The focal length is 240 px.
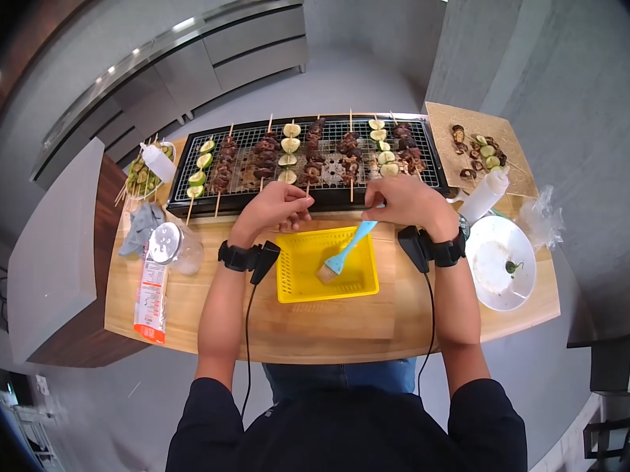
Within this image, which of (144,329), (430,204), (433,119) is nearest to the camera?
(430,204)

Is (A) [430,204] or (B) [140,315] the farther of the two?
(B) [140,315]

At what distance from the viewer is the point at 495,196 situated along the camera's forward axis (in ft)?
1.11

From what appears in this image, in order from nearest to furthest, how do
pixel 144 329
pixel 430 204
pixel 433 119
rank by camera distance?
1. pixel 430 204
2. pixel 144 329
3. pixel 433 119

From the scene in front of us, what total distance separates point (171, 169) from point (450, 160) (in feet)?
2.20

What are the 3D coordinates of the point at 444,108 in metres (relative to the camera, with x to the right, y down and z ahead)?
(0.360, -0.361, 0.545)

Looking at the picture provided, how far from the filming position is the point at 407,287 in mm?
413

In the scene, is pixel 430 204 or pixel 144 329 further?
pixel 144 329

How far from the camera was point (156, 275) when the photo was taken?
46.8cm

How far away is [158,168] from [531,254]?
880mm

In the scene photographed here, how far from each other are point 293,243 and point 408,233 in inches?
8.43

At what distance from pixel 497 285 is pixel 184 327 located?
0.66m

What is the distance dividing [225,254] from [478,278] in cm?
47.3

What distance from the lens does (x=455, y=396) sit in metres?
0.24

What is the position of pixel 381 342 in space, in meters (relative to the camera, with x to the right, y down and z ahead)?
(0.116, 0.192, 0.393)

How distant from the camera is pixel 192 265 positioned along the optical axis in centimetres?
49.1

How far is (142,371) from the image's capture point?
98.1cm

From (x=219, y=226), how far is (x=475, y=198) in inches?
21.09

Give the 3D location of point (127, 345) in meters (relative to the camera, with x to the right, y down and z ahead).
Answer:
(-1.032, 0.593, 0.920)

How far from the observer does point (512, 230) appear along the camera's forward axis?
40.9 centimetres

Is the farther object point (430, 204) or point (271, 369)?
point (271, 369)

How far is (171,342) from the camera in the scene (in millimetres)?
428

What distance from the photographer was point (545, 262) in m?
0.38
